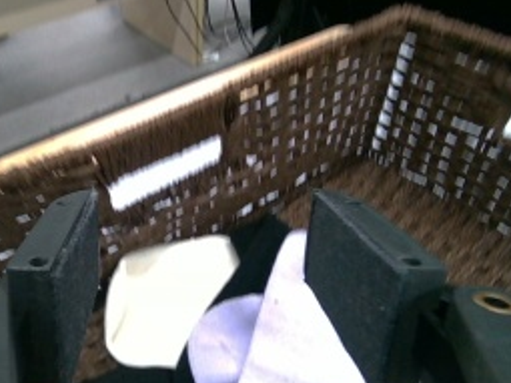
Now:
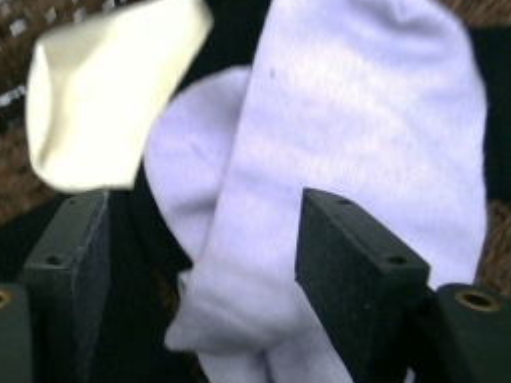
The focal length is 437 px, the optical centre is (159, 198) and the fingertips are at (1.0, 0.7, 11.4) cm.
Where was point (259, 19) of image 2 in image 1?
[269, 265]
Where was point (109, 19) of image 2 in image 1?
[167, 247]
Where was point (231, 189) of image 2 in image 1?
[247, 376]
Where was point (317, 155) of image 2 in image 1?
[304, 358]
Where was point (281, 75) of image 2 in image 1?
[282, 303]
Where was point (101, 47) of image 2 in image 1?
[160, 265]
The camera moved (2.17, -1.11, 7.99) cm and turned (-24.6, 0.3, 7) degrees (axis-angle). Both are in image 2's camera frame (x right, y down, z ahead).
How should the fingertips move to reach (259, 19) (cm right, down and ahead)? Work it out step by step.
In image 1: (269, 265)
Lens distortion: small
Without the rotation = (269, 265) rotated by (24.6, -0.3, -7) degrees = (266, 60)
Disparity in y = 60 - 19 = 41 px
Pixels from centre = 60 - 198 = -138 px
Depth = (focal length × move down - pixels from centre × move ahead) / disparity = (437 × (-1.11) - (-138) × 7.99) / 41 = (-485.07 - (-1102.62)) / 41 = 617.55 / 41 = 15.1 cm
Right of the camera = (x - centre x) × depth / focal length = (259 - 159) × 15.1 / 437 = 3.5 cm
Down from the camera = (y - centre y) × depth / focal length = (19 - 198) × 15.1 / 437 = -6.2 cm
Offset = (right, down, depth) - fingertips = (3.5, -6.2, 15.1) - (1.0, 0.7, 11.4) = (2.5, -6.9, 3.7) cm
Between the fingers? no
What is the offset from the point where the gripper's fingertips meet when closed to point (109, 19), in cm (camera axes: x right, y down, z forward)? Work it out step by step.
In image 1: (167, 247)
Lens distortion: small
Without the rotation = (167, 247) rotated by (24.6, -0.3, -7) degrees = (159, 54)
Disparity in x = 159 - 109 = 50 px
Pixels from centre = 159 - 159 = 0 px
Depth = (focal length × move right - pixels from centre × move ahead) / disparity = (437 × 2.17 - 0 × 7.99) / 50 = (948.29 - 0) / 50 = 948.29 / 50 = 19.0 cm
Right of the camera = (x - centre x) × depth / focal length = (109 - 159) × 19.0 / 437 = -2.2 cm
Down from the camera = (y - centre y) × depth / focal length = (19 - 198) × 19.0 / 437 = -7.8 cm
Offset = (right, down, depth) - fingertips = (-2.2, -7.8, 19.0) - (1.0, 0.7, 11.4) = (-3.2, -8.5, 7.6) cm
Between the fingers? no
